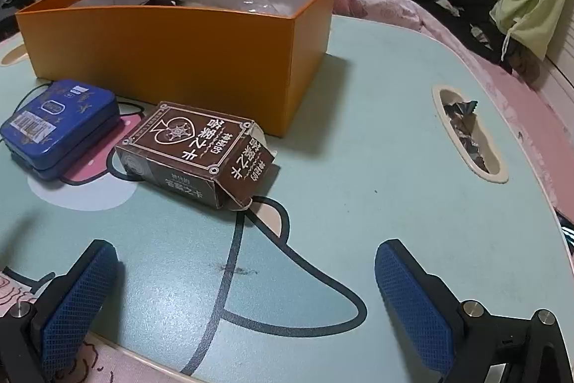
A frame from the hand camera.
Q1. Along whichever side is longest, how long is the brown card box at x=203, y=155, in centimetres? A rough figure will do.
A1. 7 cm.

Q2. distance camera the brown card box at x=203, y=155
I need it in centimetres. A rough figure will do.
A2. 13 cm.

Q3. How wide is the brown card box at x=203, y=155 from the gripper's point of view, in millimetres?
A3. 42 mm.

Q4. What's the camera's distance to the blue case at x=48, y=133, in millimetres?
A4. 143 mm.

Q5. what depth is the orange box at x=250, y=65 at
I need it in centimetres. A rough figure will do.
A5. 15 cm.

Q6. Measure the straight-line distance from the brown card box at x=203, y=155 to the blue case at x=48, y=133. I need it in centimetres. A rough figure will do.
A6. 9 cm.

